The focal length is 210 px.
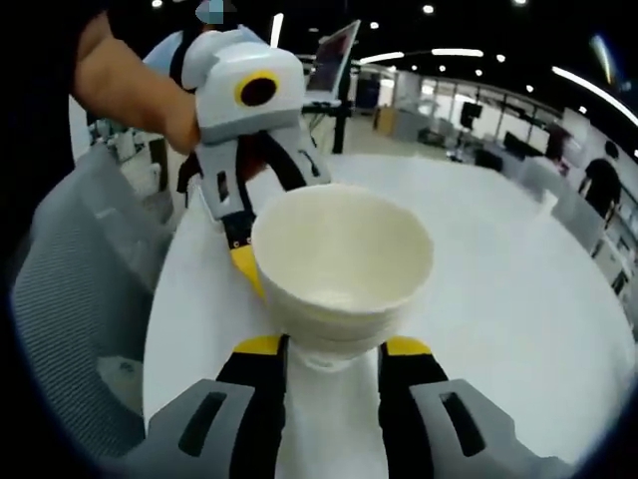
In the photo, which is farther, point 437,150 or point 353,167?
point 437,150

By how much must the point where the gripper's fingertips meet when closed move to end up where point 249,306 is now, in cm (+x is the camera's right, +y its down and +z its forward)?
(-8.7, 0.6, 5.6)

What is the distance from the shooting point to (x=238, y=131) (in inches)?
4.92

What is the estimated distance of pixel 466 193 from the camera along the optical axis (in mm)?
460

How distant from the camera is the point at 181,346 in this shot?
0.14 metres

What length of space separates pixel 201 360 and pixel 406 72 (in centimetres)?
686.6

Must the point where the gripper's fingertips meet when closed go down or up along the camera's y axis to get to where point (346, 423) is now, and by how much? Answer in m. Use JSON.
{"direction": "down", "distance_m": 0.076}

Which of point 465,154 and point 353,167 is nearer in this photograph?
point 353,167

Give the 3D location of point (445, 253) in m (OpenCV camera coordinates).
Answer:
(0.161, 0.017, 0.265)

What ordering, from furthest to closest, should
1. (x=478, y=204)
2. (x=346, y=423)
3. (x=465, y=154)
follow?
1. (x=465, y=154)
2. (x=478, y=204)
3. (x=346, y=423)

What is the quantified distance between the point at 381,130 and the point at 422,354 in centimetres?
570.9

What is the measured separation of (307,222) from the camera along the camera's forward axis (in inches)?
4.19

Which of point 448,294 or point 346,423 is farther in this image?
point 448,294

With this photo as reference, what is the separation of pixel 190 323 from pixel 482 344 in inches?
11.50

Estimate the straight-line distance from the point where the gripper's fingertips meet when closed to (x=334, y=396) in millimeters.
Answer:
61

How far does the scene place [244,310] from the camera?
179 millimetres

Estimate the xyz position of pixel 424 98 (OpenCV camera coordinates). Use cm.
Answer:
(259.0, -395.9, 441.3)

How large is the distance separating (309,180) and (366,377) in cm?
15.9

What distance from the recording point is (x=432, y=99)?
433.8 centimetres

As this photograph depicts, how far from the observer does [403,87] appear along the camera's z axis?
452.9cm

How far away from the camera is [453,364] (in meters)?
0.14

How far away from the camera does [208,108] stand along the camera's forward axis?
99 millimetres

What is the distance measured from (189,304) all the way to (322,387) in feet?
0.49

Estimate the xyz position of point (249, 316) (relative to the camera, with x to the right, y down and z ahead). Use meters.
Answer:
(-0.074, 0.069, 0.176)

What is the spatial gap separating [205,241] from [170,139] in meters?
0.14

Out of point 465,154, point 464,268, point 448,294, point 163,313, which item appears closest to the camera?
point 163,313

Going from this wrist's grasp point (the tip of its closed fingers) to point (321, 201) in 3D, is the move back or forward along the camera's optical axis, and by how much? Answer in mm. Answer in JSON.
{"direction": "back", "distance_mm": 22}
